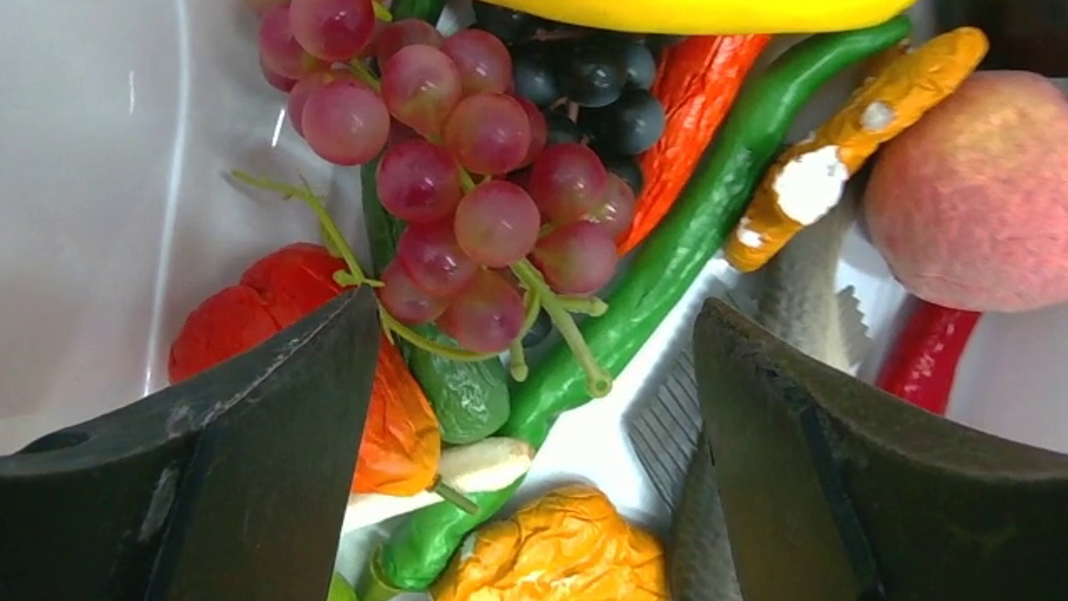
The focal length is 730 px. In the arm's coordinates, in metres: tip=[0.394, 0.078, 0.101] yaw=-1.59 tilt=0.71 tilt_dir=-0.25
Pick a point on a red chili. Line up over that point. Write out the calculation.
Red chili: pixel (921, 367)
Spot straight below the gripper: (516, 289)
Gap right in the image ≈ 0.149 m
Gap up in the image ≈ -0.049 m
Image right, in the arm's axes = (cos(yaw), sin(yaw)) = (cos(-1.59), sin(-1.59)) = (-0.019, -1.000)
Image up, in the arm's axes = (-sin(yaw), cos(yaw)) = (1.000, -0.019)
Move = gap right × image right + gap up × image up = 0.149 × (-0.019, -1.000) + (-0.049) × (1.000, -0.019) = (-0.052, -0.148) m
New position = tip + move = (0.394, 0.078) + (-0.052, -0.148) = (0.342, -0.070) m
Distance to move = √((-0.052)² + (-0.148)²) = 0.157 m
Lined up before the move (within 0.02 m)? 0.157 ≥ 0.02, so no
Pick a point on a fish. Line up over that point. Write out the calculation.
Fish: pixel (807, 313)
Spot straight below the gripper: (516, 289)
Gap right in the image ≈ 0.099 m
Gap up in the image ≈ -0.024 m
Image right, in the arm's axes = (cos(yaw), sin(yaw)) = (cos(-1.59), sin(-1.59)) = (-0.019, -1.000)
Image up, in the arm's axes = (-sin(yaw), cos(yaw)) = (1.000, -0.019)
Move = gap right × image right + gap up × image up = 0.099 × (-0.019, -1.000) + (-0.024) × (1.000, -0.019) = (-0.026, -0.099) m
New position = tip + move = (0.394, 0.078) + (-0.026, -0.099) = (0.368, -0.021) m
Distance to move = √((-0.026)² + (-0.099)²) = 0.102 m
Lined up before the move (within 0.02 m)? 0.102 ≥ 0.02, so no
